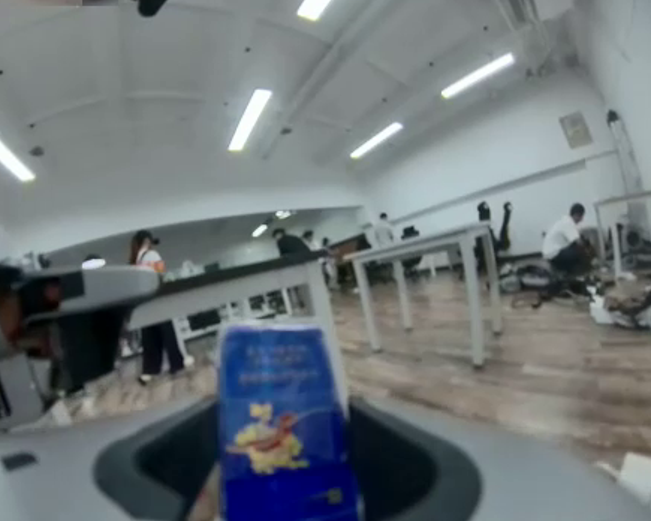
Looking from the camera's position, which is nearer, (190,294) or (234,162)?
(190,294)

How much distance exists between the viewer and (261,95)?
7.188ft

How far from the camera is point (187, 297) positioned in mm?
387

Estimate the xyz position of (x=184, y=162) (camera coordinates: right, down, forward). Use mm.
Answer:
(-2546, -1934, 3592)

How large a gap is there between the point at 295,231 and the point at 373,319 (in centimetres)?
620.2

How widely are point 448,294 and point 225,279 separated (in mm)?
2981

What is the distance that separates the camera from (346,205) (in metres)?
5.780

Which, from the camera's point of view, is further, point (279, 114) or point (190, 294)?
point (279, 114)

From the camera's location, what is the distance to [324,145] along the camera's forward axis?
4948 mm

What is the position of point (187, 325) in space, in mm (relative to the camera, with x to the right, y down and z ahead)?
(-2610, 1216, 3647)

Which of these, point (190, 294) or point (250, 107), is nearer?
point (190, 294)

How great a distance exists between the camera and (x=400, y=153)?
513.1cm

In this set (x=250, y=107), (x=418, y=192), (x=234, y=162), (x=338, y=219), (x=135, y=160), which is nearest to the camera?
(x=250, y=107)

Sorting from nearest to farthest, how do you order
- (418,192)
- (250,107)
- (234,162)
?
(250,107) < (234,162) < (418,192)

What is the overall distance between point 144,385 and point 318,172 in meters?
5.385

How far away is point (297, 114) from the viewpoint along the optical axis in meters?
3.535

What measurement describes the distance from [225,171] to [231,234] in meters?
2.982

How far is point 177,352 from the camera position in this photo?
1867mm

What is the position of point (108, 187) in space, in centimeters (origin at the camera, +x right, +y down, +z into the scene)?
(-358.4, -139.1, 271.5)

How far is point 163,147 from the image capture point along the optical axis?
10.883 ft

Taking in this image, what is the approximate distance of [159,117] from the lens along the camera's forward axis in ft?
8.753

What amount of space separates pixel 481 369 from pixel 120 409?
2.432m

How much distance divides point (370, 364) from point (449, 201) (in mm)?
4373
